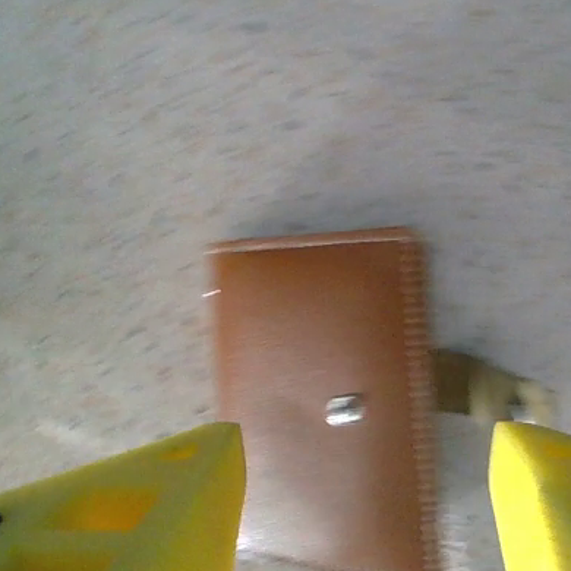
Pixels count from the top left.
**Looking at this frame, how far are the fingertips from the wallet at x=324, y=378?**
0.077 m

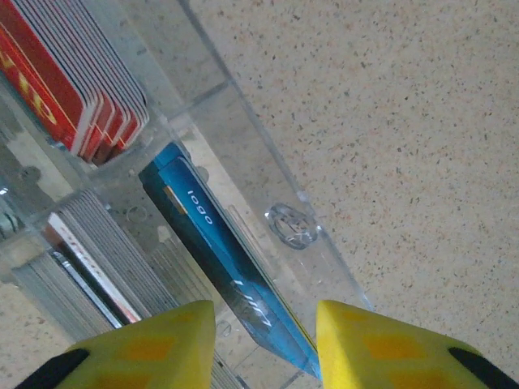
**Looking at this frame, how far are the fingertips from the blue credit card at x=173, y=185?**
0.047 m

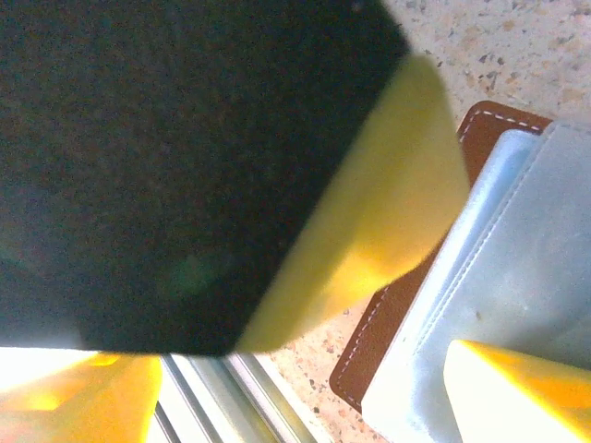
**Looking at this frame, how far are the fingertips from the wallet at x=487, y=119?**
0.084 m

